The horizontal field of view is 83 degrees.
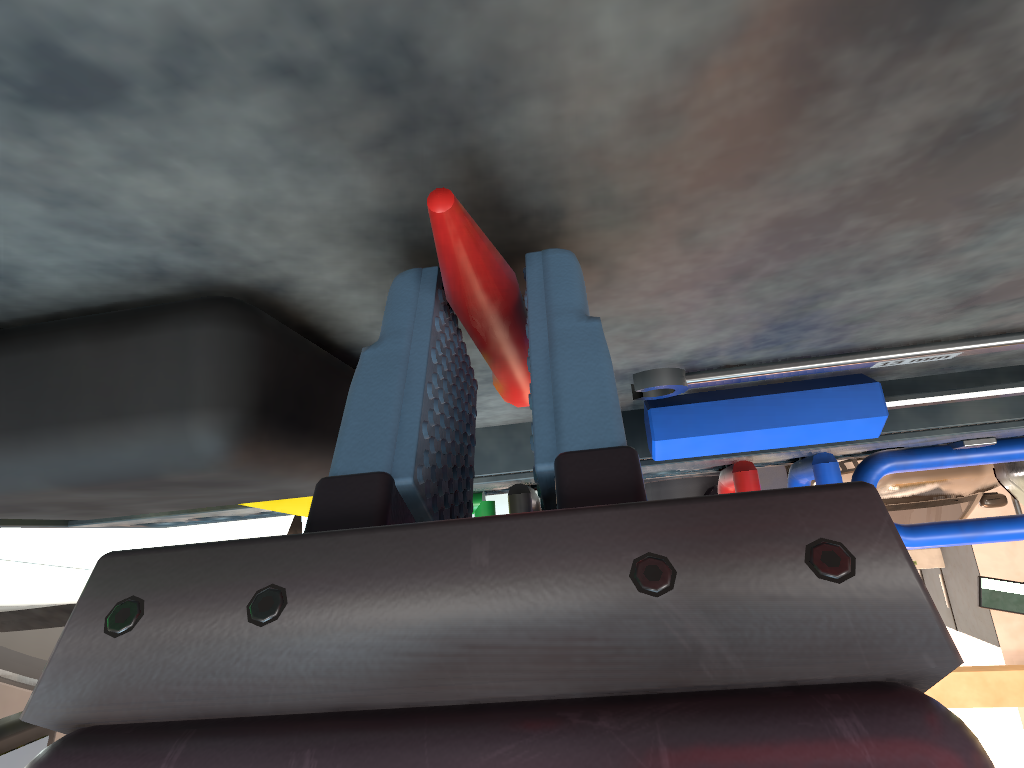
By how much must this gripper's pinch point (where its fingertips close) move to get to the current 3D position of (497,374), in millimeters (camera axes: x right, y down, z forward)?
(-1, 11, 20)

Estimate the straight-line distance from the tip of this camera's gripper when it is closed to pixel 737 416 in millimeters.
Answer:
166

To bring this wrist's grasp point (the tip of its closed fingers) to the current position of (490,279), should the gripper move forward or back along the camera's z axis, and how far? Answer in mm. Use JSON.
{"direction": "back", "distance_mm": 32}

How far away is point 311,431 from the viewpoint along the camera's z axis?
5.60 inches

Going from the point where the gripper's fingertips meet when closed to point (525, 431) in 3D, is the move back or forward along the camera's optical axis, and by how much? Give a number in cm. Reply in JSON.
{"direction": "forward", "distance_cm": 17.7}

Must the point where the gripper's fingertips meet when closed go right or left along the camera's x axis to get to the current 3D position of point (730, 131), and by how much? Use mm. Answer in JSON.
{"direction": "right", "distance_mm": 38}

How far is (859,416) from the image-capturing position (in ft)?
0.819

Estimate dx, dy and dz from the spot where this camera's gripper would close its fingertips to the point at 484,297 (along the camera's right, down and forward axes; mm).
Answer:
(-2, -2, -28)

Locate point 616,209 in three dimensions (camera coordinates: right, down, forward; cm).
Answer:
(2.0, -3.3, 11.1)

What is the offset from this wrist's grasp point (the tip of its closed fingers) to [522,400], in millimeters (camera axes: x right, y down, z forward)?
(6, 18, 39)

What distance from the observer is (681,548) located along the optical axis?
0.062m

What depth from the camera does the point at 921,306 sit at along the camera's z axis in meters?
0.182

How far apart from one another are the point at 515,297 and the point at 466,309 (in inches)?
0.41

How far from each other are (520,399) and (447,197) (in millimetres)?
93

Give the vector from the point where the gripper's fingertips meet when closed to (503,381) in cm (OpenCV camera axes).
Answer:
(0.1, 1.2, 2.6)

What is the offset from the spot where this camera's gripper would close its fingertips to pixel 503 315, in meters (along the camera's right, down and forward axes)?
(0.001, 0.000, -0.020)

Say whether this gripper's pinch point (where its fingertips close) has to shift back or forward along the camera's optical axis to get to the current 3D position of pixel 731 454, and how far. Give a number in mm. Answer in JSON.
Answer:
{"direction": "forward", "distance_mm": 159}

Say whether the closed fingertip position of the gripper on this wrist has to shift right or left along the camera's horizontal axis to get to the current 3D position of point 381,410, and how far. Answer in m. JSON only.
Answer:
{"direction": "left", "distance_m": 0.018}

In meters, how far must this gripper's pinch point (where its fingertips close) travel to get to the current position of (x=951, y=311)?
0.158
